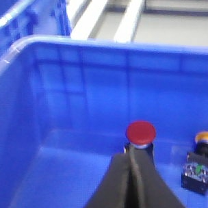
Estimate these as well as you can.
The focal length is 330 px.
Set the gripper width for the red button located at (141, 131): how wide is it in millimeters?
=> Approximately 36 mm.
